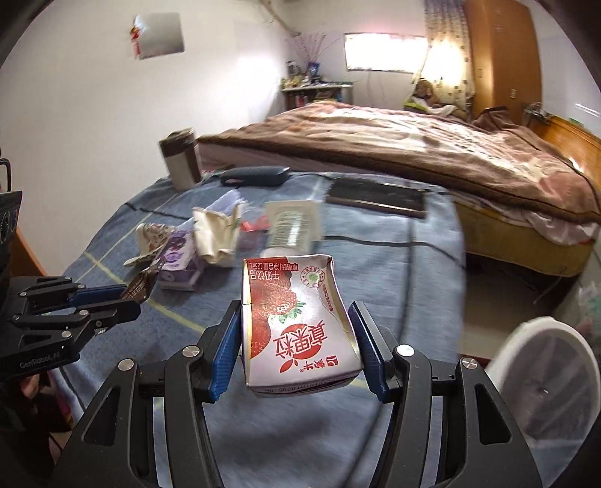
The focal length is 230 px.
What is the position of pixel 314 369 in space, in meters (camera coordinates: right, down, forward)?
(0.008, 0.048, 0.085)

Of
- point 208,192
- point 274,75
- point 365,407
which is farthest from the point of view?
point 274,75

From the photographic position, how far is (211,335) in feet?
0.287

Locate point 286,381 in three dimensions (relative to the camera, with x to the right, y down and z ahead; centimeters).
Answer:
(-0.3, 5.2, 8.1)

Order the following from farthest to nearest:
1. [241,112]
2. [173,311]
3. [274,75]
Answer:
[274,75] → [241,112] → [173,311]

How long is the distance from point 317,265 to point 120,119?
1.490 metres

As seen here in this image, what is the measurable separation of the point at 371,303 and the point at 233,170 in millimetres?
380

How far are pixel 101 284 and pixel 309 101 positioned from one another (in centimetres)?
266.1

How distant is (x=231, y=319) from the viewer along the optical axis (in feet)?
0.323

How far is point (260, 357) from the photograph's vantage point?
8.8 cm

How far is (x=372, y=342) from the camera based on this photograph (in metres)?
0.083

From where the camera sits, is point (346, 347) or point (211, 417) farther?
point (211, 417)

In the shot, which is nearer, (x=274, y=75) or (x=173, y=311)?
(x=173, y=311)

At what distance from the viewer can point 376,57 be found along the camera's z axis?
1802 millimetres

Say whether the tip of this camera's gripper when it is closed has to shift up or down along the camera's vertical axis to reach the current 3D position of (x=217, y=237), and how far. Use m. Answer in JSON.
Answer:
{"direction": "up", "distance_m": 0.051}

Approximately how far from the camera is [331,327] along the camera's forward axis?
100 mm

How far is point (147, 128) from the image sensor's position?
1.091 metres

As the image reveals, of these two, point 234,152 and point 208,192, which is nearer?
point 208,192

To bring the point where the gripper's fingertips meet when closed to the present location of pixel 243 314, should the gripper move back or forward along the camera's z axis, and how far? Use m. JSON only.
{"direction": "back", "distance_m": 0.025}

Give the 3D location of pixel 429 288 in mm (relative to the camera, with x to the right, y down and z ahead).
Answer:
(128, 37, 190)

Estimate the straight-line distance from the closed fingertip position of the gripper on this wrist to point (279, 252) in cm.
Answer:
9.3

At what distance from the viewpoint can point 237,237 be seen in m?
0.257

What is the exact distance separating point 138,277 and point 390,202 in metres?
0.327

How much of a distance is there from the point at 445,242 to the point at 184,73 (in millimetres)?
1806

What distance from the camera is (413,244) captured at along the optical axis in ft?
0.778

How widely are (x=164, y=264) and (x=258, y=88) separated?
227.1 centimetres

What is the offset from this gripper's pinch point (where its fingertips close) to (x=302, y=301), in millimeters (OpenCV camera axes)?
(3, -11, -19)
